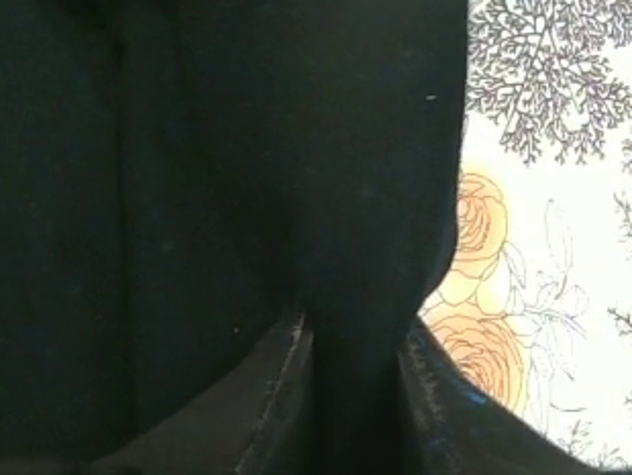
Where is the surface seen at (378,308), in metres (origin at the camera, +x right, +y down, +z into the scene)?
(0.011, 0.012, 0.134)

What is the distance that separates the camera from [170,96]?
0.16 m

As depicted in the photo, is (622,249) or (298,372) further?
(622,249)

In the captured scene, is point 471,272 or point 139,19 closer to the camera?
point 139,19

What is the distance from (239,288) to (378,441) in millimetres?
40

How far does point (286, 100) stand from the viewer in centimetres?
14.1

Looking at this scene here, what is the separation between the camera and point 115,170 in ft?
0.55

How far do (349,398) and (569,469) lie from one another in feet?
0.20

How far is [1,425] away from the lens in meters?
0.17

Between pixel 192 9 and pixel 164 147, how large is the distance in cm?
2.8

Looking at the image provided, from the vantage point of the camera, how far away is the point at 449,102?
0.462 feet

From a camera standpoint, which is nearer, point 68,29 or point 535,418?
point 68,29

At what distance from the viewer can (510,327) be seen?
0.21m

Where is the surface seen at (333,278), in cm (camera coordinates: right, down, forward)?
(0.3, 0.7, 13.6)

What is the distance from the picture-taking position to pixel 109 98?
16.8cm

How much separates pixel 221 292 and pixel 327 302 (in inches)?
1.07

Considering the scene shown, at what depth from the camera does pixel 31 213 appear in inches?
6.56

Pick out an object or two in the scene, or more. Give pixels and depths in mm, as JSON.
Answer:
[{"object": "table", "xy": [622, 145], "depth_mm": 227}]
